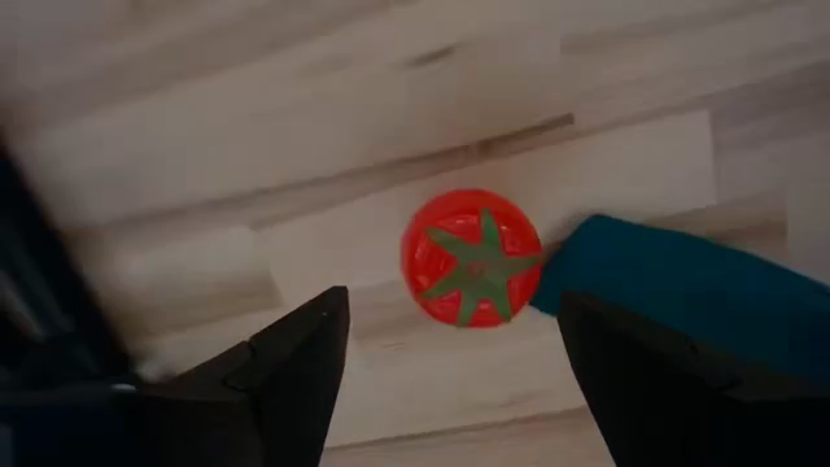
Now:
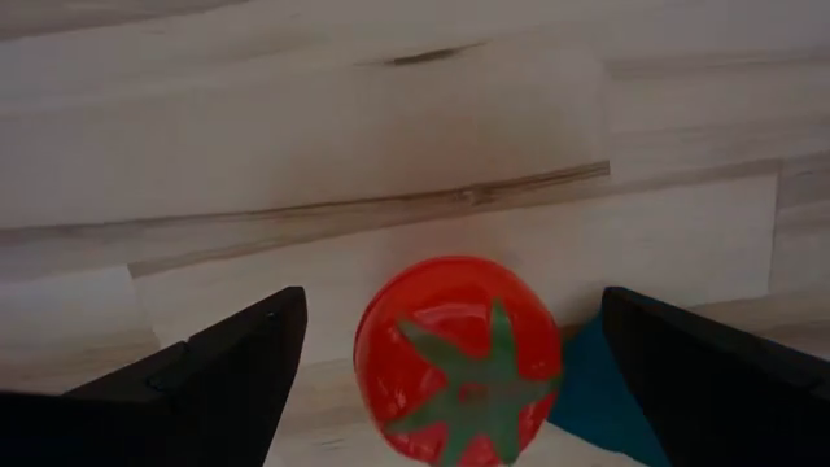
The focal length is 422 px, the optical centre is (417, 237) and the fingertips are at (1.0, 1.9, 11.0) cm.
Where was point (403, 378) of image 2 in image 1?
[429, 264]
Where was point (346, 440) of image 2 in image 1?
[406, 343]
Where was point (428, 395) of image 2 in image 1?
[445, 273]
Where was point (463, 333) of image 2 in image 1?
[465, 232]
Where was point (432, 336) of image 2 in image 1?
[446, 236]
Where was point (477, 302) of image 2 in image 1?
[474, 213]
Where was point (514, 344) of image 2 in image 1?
[498, 235]
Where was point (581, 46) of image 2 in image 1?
[539, 32]
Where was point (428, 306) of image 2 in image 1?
[443, 219]
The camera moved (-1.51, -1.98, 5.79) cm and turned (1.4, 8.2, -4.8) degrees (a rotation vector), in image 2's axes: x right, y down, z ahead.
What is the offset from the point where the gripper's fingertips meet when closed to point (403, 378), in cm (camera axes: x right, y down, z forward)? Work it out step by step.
Same point in image 1: (429, 264)
Lens distortion: small
Corrected for the turn = (429, 264) rotated by (-1.4, -8.2, 4.8) degrees = (366, 273)
Disparity in y = 273 - 378 = -105 px
Pixels from centre = 273 - 237 = 36 px
Depth = (focal length * move down - pixels from centre * move ahead) / disparity = (422 * (-1.98) - 36 * 5.79) / (-105) = (-835.56 - 208.44) / (-105) = -1044 / (-105) = 9.9 cm
Right of the camera = (x - centre x) * depth / focal length = (403 - 417) * 9.9 / 422 = -0.3 cm
Down from the camera = (y - centre y) * depth / focal length = (378 - 237) * 9.9 / 422 = 3.3 cm
From the fingertips = (right, down, depth) - fingertips = (-0.3, 3.3, 9.9) - (1.0, 1.9, 11.0) = (-1.3, 1.4, -1.1) cm
Would closing now pinch that exact spot? yes
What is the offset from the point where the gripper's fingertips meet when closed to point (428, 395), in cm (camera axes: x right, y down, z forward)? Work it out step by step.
Same point in image 1: (445, 273)
Lens distortion: small
Corrected for the turn = (445, 273) rotated by (-1.4, -8.2, 4.8) degrees = (381, 283)
Disparity in y = 283 - 395 = -112 px
Pixels from centre = 283 - 237 = 46 px
Depth = (focal length * move down - pixels from centre * move ahead) / disparity = (422 * (-1.98) - 46 * 5.79) / (-112) = (-835.56 - 266.34) / (-112) = -1101.9 / (-112) = 9.8 cm
Right of the camera = (x - centre x) * depth / focal length = (428 - 417) * 9.8 / 422 = 0.3 cm
Down from the camera = (y - centre y) * depth / focal length = (395 - 237) * 9.8 / 422 = 3.7 cm
From the fingertips = (right, down, depth) - fingertips = (0.3, 3.7, 9.8) - (1.0, 1.9, 11.0) = (-0.7, 1.8, -1.2) cm
Would closing now pinch that exact spot? maybe
